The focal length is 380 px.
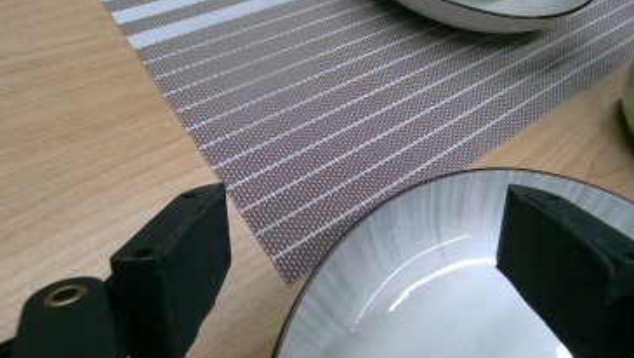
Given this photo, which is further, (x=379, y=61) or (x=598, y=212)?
(x=379, y=61)

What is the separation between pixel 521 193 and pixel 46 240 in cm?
16.6

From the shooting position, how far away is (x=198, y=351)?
133 mm

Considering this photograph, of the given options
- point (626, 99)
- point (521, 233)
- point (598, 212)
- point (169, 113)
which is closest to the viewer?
point (521, 233)

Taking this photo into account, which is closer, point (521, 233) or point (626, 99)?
point (521, 233)

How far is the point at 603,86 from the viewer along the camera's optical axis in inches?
9.21

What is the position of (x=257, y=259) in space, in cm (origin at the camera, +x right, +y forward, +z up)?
(-2.4, 15.2, -3.3)

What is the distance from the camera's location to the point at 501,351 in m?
0.138

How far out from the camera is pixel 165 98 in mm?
190

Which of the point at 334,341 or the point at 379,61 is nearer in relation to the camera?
the point at 334,341

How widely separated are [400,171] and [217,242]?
11.3 centimetres

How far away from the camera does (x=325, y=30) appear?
23.1 cm

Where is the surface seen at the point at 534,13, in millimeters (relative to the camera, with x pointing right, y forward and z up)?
(147, 251, 112)

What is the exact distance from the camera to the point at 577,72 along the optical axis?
238 mm

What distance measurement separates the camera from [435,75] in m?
0.221

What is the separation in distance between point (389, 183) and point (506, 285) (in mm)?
66

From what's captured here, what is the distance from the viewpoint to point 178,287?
0.236 feet

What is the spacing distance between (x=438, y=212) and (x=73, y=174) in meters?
0.152

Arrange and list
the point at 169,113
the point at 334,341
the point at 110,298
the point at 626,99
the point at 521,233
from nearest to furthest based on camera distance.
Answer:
1. the point at 110,298
2. the point at 521,233
3. the point at 334,341
4. the point at 169,113
5. the point at 626,99

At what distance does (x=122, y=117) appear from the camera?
18.1 centimetres

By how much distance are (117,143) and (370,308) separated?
133mm

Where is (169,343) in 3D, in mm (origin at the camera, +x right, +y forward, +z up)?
(-27, 69, -30)

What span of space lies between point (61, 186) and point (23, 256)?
0.031 m
